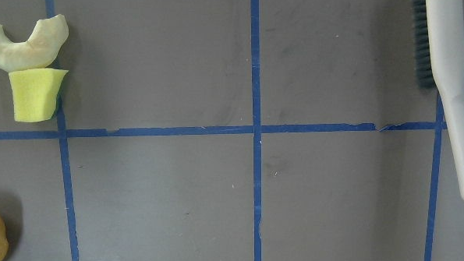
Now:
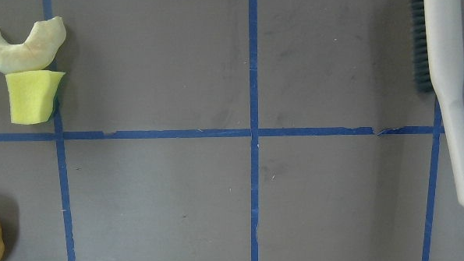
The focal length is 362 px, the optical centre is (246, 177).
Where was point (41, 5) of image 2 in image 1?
[44, 3]
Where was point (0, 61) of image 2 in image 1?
[3, 59]
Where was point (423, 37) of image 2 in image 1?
[424, 33]
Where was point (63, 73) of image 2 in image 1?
[66, 71]
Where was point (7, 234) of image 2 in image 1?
[10, 232]
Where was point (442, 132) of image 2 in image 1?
[444, 128]
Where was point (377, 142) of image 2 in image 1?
[380, 138]
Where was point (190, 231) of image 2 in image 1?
[193, 228]
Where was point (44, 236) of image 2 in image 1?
[48, 234]
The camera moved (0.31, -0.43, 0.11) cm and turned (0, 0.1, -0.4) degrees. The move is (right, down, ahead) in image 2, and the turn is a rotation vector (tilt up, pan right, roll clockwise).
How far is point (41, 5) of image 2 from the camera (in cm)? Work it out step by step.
In image 1: (44, 3)
Lens distortion: small
Without the rotation = (44, 3) rotated by (0, -0.1, 0.4) degrees = (44, 1)
Shift in y = 1 - 5 = -4 px, too small to triangulate
Estimated depth ≈ 42.0 cm
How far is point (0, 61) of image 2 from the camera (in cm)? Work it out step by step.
In image 1: (3, 59)
Lens distortion: small
Without the rotation = (3, 59) rotated by (0, -0.1, 0.4) degrees = (3, 57)
Shift in y = 57 - 61 = -4 px, too small to triangulate
Estimated depth ≈ 40.3 cm
